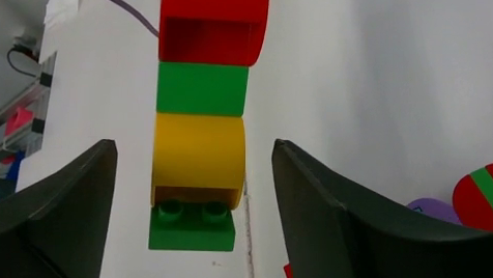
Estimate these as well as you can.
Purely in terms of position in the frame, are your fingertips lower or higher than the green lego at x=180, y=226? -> higher
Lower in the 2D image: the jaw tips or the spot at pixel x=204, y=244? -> the spot at pixel x=204, y=244
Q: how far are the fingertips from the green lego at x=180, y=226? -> 1.1 inches
